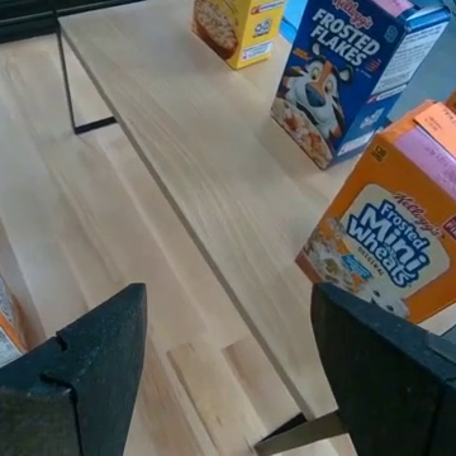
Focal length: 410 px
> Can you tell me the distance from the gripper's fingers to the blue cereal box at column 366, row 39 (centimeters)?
20.6 centimeters
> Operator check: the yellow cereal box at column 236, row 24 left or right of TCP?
Right
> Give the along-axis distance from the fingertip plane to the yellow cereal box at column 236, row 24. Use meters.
0.286 meters
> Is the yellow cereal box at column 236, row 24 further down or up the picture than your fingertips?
Up
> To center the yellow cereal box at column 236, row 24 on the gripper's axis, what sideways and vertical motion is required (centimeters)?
Right: 2.3 centimeters; up: 9.5 centimeters
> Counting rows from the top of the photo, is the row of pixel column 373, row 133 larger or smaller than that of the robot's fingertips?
Smaller
